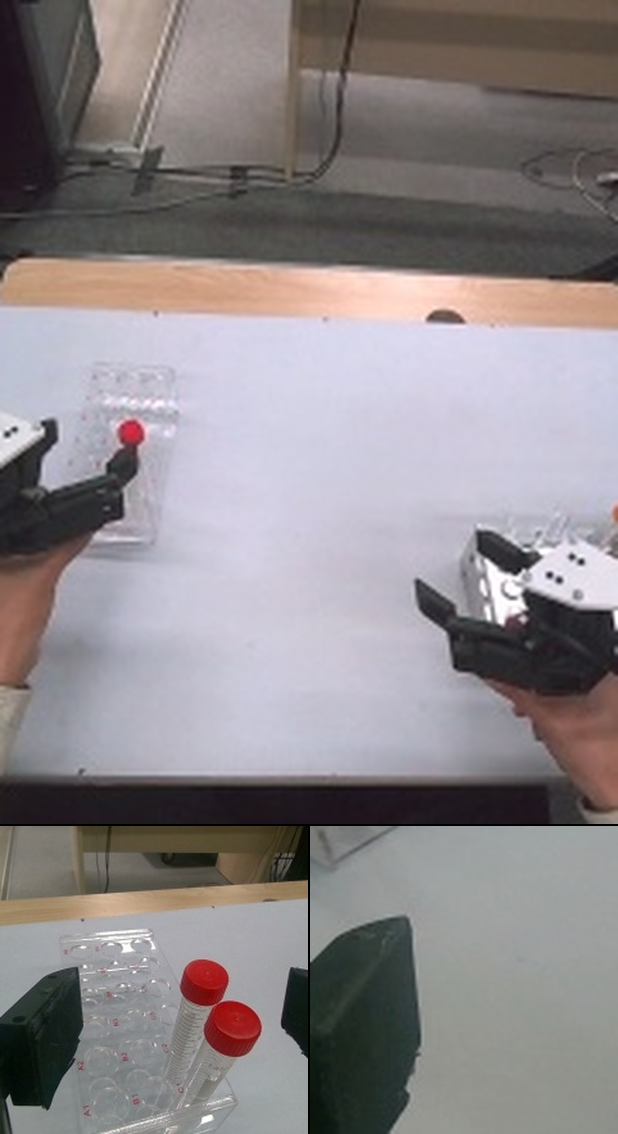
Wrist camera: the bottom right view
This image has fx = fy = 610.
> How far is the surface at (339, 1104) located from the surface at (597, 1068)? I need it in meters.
0.180m.
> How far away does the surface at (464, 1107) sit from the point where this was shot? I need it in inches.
9.4in.
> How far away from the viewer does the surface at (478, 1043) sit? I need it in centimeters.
26.0cm.
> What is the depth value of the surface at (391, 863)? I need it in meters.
0.357m.
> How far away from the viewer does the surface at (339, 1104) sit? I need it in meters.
0.075m.
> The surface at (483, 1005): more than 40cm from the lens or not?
No.
